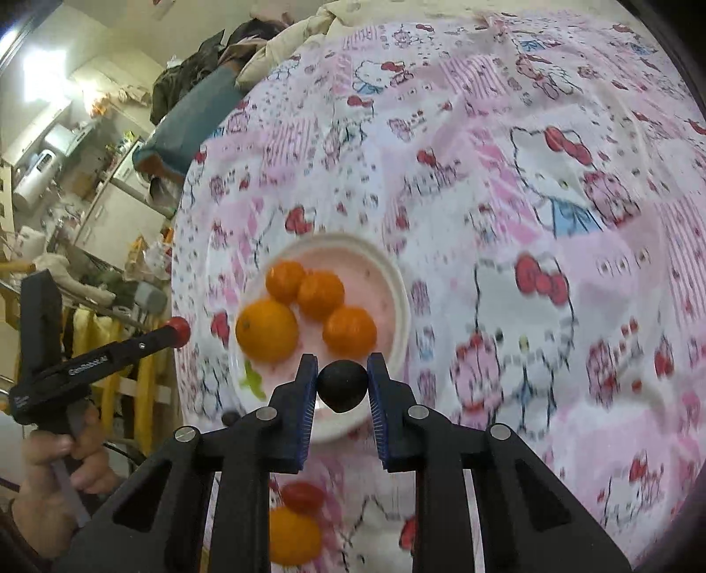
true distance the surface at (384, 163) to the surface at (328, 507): 353 mm
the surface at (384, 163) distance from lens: 282 mm
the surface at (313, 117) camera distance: 392 mm
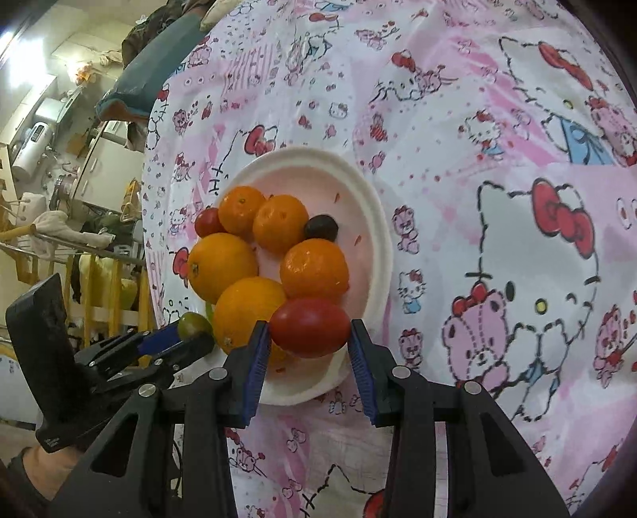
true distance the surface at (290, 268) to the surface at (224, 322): 55 mm
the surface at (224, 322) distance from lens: 147 mm
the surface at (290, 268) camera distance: 147 mm
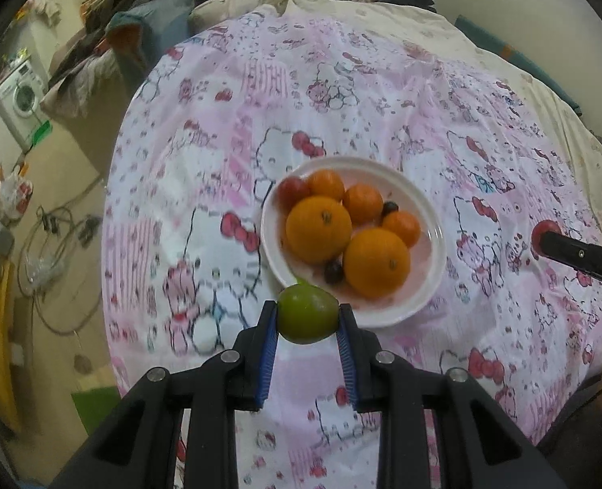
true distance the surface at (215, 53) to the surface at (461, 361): 570 mm
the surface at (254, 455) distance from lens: 145 mm
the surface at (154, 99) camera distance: 265 mm
